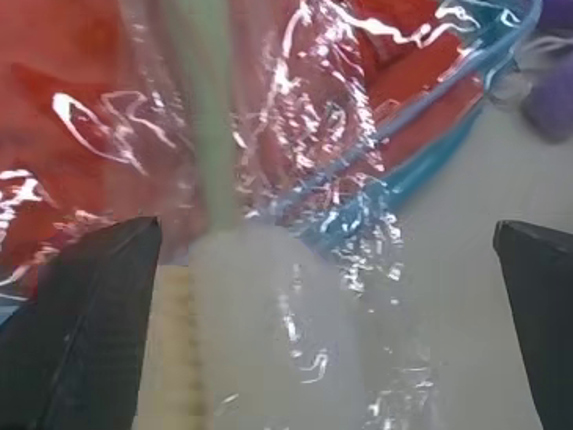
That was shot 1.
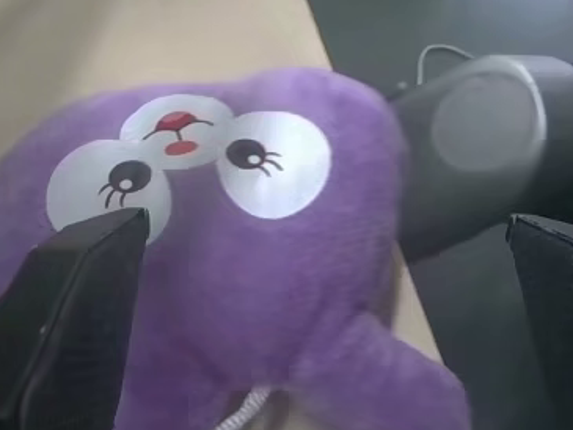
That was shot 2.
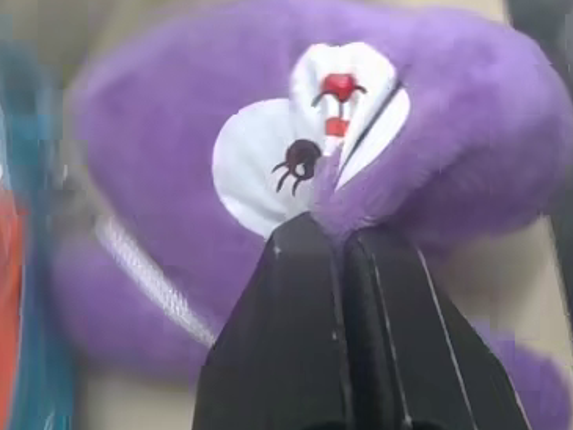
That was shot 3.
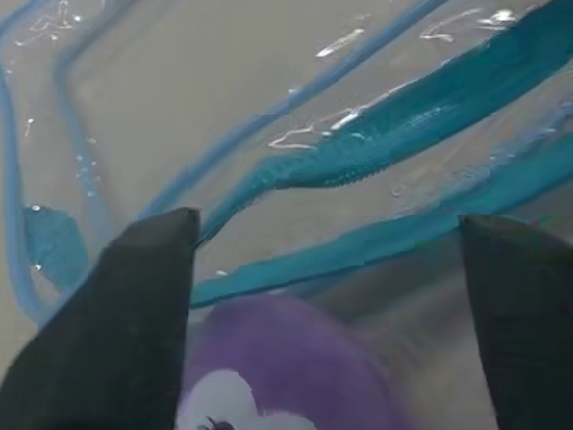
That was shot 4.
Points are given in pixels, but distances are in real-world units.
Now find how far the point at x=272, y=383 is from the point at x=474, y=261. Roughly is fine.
5 centimetres.
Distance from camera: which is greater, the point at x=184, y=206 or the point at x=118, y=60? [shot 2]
The point at x=118, y=60.
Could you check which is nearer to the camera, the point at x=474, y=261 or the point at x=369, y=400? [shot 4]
The point at x=474, y=261.
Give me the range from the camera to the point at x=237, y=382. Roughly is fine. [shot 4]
12 centimetres.
